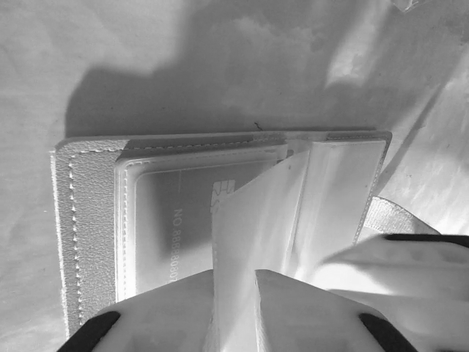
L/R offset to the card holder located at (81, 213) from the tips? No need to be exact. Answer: Left 4 cm
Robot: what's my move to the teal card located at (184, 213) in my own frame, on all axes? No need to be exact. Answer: Left 2 cm, up 2 cm and forward 0 cm
